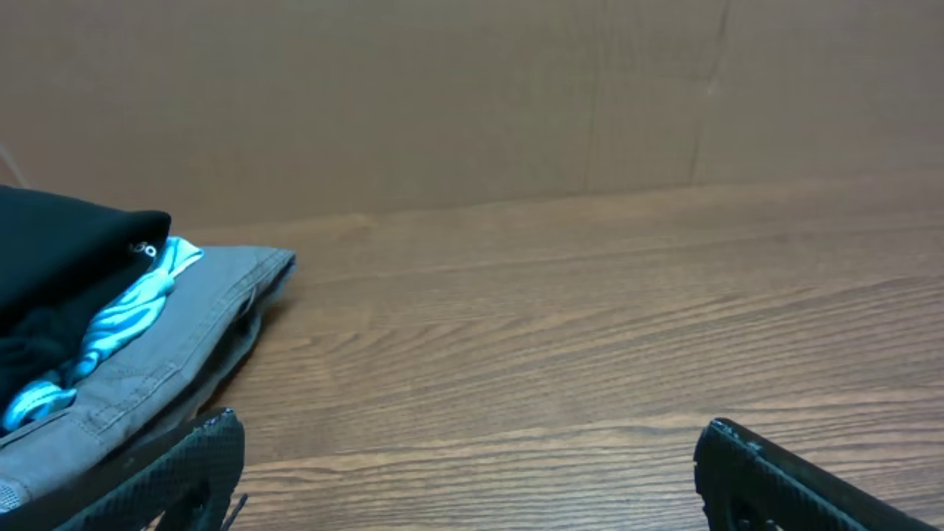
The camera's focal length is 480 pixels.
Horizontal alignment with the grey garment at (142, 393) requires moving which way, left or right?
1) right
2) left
2) left
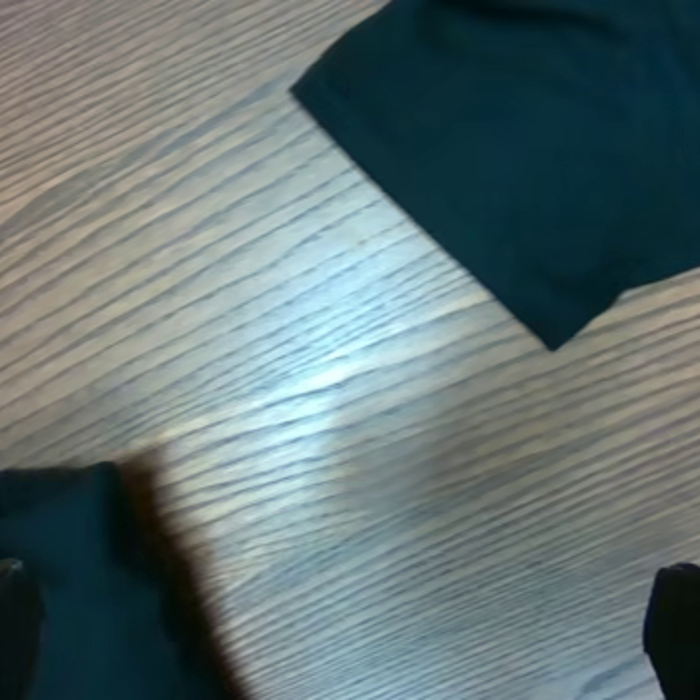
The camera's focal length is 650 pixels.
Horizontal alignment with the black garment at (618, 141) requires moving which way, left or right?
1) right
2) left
1) right
